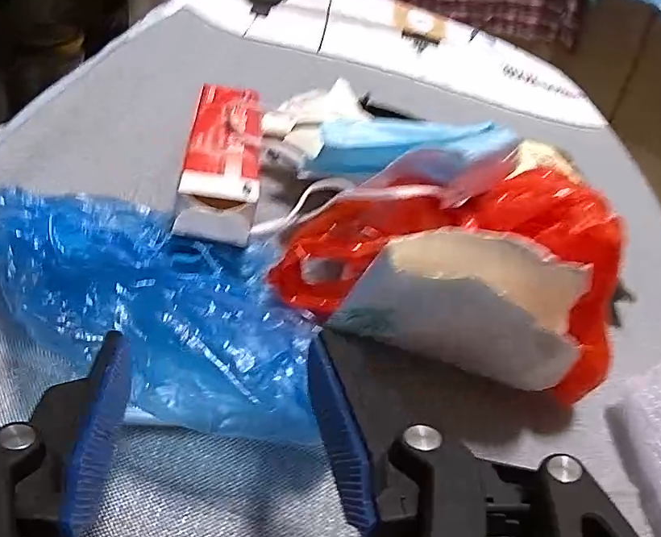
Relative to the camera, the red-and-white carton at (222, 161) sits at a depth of 21.7 cm.
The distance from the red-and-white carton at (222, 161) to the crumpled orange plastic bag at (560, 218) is 14.6 cm.
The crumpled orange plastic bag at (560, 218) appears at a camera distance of 16.2 cm.
